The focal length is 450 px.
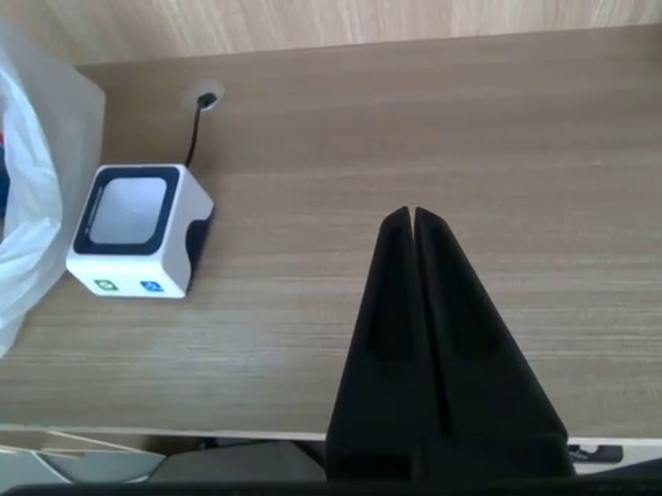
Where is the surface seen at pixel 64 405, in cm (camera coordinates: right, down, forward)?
(-22.7, 13.5, 40.6)

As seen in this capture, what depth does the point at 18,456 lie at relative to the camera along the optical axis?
3.731 ft

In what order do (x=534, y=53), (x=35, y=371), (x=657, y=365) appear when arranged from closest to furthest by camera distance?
(x=657, y=365)
(x=35, y=371)
(x=534, y=53)

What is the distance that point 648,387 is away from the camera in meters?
0.330

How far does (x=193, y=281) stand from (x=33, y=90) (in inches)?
8.97

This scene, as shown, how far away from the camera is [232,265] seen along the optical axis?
1.483 ft

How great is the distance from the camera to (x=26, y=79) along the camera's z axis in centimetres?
43.9

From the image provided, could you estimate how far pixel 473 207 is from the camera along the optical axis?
1.445 feet

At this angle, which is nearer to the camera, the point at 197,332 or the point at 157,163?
the point at 197,332

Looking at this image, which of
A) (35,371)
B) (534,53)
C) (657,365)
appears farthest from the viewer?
(534,53)

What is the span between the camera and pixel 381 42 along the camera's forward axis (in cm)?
58.8

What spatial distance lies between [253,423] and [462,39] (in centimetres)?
51.8

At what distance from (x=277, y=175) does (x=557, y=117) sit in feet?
1.046

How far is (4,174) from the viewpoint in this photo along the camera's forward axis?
1.548 ft

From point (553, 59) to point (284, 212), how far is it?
381 mm

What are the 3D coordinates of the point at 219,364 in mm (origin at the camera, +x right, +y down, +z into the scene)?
(-95, 101, 401)

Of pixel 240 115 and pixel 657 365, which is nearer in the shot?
pixel 657 365

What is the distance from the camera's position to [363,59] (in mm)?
582

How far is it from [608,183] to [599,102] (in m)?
0.119

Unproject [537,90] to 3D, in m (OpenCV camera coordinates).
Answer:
(0.242, -0.186, 0.507)

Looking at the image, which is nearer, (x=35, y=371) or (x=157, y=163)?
(x=35, y=371)

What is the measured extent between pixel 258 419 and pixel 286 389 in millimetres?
31

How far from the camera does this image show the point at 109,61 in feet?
2.167
